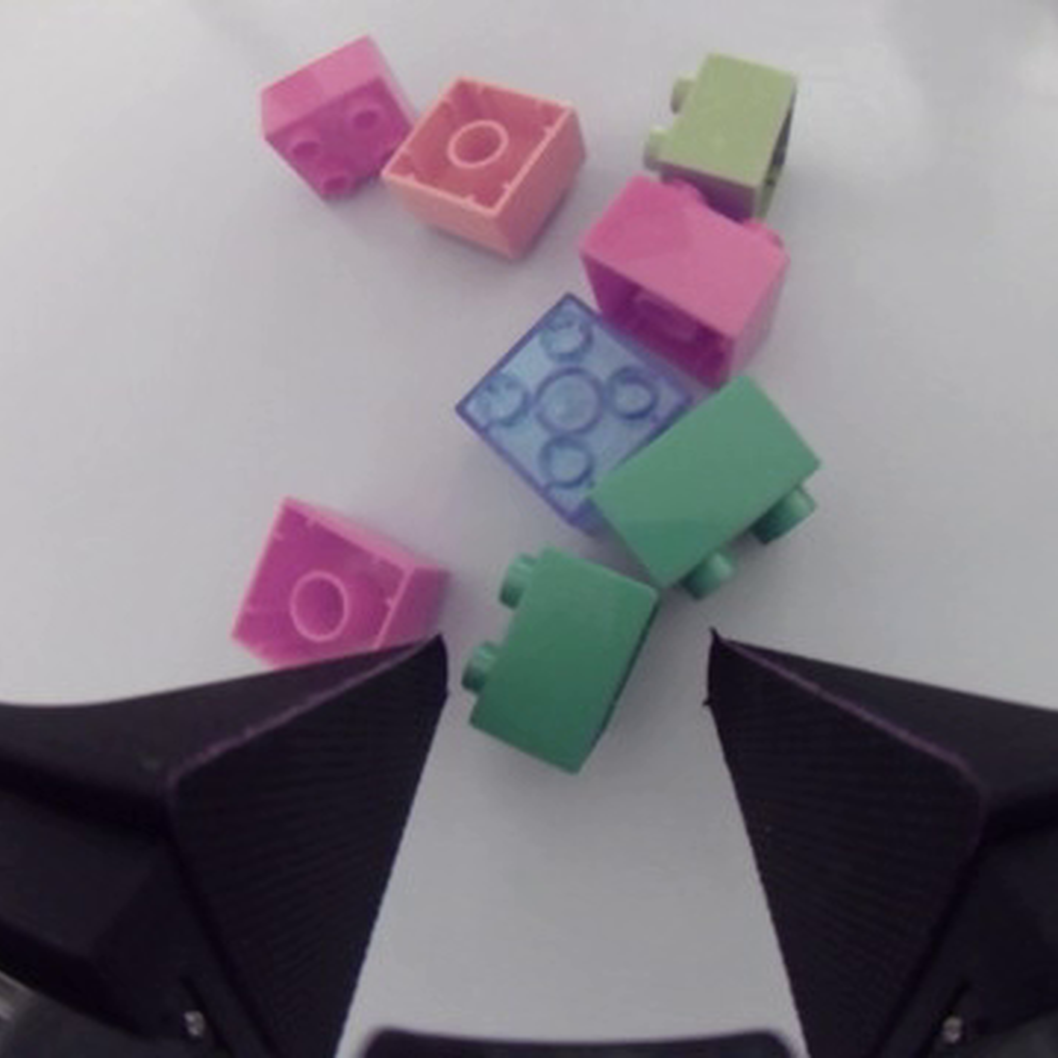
**Question:** How much is the width of the green brick at pixel (553, 662)?
**Answer:** approx. 2.0 centimetres

